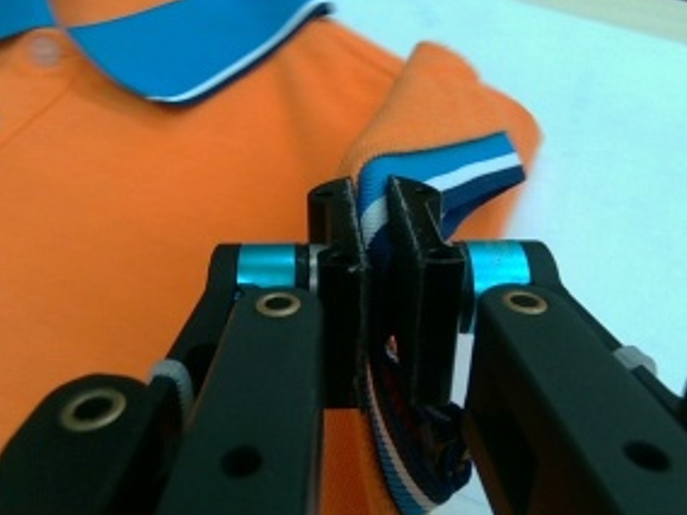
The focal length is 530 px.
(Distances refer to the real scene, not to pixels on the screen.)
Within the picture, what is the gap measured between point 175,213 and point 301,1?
0.408ft

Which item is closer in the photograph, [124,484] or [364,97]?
[124,484]

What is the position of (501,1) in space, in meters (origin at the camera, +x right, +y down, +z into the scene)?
(0.085, -0.138, 0.283)

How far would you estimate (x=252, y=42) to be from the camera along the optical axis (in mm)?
237

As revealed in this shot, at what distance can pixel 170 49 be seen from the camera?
0.742 feet

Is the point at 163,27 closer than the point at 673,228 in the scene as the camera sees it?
No

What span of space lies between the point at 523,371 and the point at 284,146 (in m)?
0.16

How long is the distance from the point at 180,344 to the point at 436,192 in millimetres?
61

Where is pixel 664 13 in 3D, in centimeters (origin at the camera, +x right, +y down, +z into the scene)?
(17.4, -13.3, 28.7)

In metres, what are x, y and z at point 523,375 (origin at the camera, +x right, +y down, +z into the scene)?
(0.022, 0.014, 0.064)

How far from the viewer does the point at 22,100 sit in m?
0.22

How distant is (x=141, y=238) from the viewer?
0.19 meters

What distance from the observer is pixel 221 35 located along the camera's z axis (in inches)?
9.25

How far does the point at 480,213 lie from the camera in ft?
0.66

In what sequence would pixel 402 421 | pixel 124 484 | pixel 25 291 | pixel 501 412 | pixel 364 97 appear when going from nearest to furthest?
1. pixel 124 484
2. pixel 501 412
3. pixel 402 421
4. pixel 25 291
5. pixel 364 97

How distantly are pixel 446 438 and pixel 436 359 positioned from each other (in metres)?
0.02

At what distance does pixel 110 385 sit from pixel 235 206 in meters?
0.14

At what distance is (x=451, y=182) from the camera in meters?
0.15

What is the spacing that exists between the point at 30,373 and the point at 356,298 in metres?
0.12

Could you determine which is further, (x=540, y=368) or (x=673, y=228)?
(x=673, y=228)

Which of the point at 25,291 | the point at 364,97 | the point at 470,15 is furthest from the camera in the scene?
the point at 470,15

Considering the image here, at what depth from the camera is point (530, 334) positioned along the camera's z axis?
0.232 ft

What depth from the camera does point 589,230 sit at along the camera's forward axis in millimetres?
202
